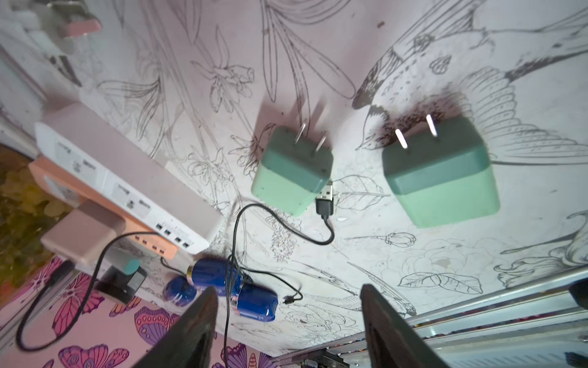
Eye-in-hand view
Seen from my wrist camera, is the green adapter located at (290,169) above or below my line, and how far, in centimetres? Up 4 cm.
From the tips of the fingers, how far forward along the approach axis is the green adapter located at (290,169), in centimetres? Approx. 5 cm.
